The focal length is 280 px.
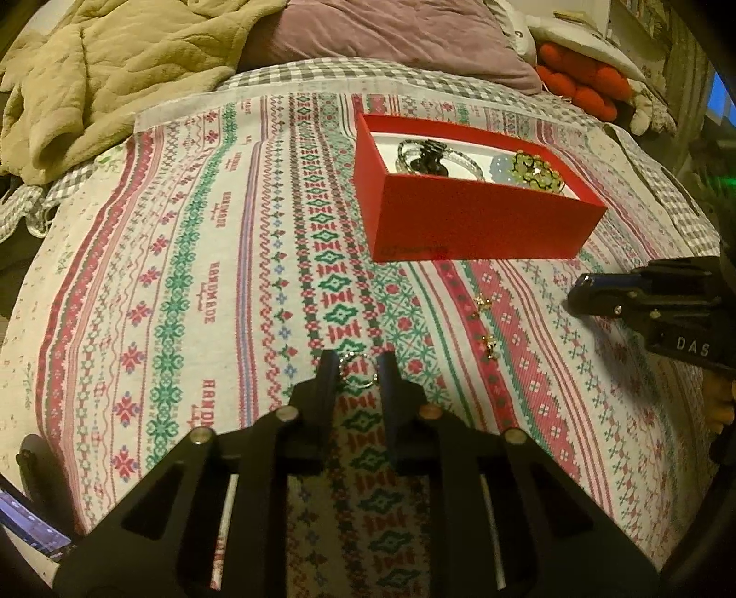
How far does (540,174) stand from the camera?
16.2cm

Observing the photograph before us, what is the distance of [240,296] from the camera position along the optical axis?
0.14m

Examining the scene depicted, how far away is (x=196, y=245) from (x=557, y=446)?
238 mm

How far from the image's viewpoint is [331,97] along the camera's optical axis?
0.953 ft

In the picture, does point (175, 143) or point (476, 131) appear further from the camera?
point (175, 143)

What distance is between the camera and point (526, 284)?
161 mm

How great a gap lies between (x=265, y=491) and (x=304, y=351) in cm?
8.0

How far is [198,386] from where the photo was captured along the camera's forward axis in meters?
0.11

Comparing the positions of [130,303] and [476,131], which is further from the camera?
[476,131]

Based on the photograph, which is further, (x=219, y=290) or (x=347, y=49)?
(x=347, y=49)

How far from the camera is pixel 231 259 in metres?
0.15

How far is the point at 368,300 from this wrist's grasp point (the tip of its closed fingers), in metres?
0.03

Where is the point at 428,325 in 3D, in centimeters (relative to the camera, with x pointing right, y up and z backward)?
(3.6, -1.8, -13.9)

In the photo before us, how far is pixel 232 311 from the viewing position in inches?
5.28

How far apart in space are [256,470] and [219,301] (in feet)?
0.34

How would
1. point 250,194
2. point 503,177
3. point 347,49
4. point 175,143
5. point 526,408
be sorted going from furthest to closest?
point 347,49 > point 175,143 > point 250,194 > point 503,177 > point 526,408

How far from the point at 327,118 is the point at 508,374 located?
32.3cm

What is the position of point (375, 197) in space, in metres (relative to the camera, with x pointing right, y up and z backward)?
(0.010, 0.049, -0.142)

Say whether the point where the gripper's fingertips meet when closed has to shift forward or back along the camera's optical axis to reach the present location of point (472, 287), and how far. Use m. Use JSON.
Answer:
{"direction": "forward", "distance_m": 0.027}

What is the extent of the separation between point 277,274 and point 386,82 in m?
0.32

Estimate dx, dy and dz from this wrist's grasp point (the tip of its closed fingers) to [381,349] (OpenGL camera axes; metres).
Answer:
(0.012, 0.007, 0.001)

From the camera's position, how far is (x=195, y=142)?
0.881ft

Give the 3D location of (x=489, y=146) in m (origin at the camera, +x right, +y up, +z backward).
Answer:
(0.111, 0.119, -0.195)

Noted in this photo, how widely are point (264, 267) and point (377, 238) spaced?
0.06m

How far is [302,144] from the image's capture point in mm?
239

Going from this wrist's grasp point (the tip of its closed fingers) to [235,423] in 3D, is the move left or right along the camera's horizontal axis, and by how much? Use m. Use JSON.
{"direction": "left", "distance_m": 0.051}

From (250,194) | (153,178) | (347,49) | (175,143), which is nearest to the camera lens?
(250,194)
